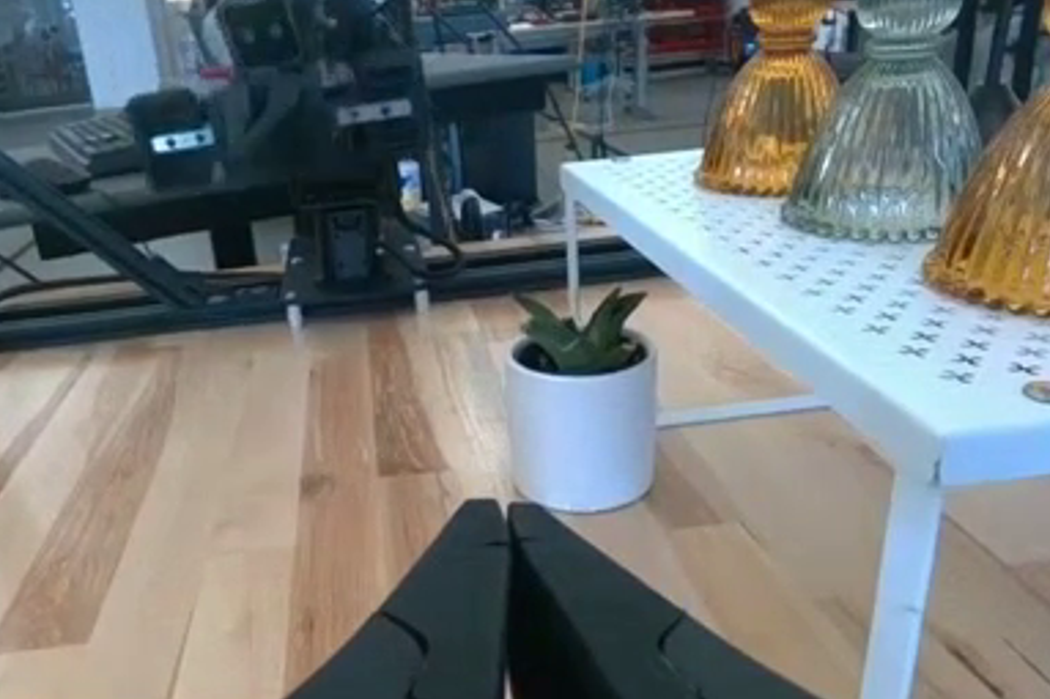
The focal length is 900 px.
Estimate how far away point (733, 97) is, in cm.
39.3
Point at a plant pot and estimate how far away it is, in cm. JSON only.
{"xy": [579, 418], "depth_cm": 41.8}
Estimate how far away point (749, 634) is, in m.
0.349
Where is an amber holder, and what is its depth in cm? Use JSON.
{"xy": [768, 116], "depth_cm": 37.1}
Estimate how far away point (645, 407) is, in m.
0.428
